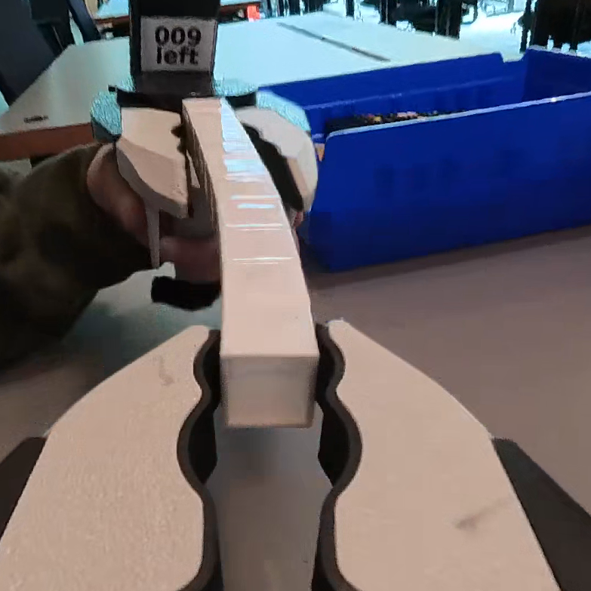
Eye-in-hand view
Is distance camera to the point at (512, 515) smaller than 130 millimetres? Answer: yes
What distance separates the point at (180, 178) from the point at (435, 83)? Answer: 462 millimetres
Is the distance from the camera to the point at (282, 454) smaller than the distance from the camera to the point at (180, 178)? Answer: no
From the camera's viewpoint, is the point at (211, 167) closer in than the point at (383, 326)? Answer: yes
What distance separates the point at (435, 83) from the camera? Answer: 626 millimetres
